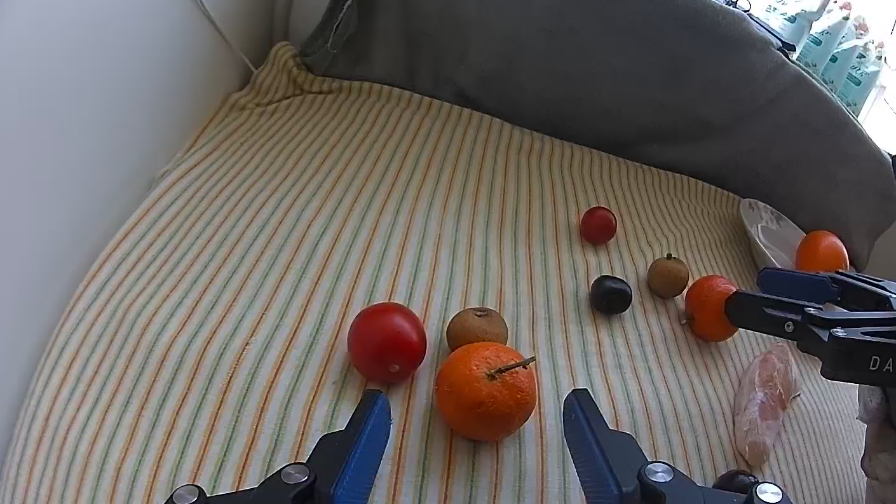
Pick the item nearer the photo's left edge: the red cherry tomato located at (387, 343) or the grey blanket-covered bolster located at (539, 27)? Return JSON.
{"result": "the red cherry tomato"}

To crop away whatever lies beyond the grey blanket-covered bolster, on the side opposite the red cherry tomato located at (387, 343), which edge of the image would you trim, right or left? Return JSON.
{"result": "right"}

If a marble started at the striped cloth located at (197, 354) and rolled straight toward the right edge of the photo, would it cross the photo's centre line? Return JSON.
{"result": "yes"}

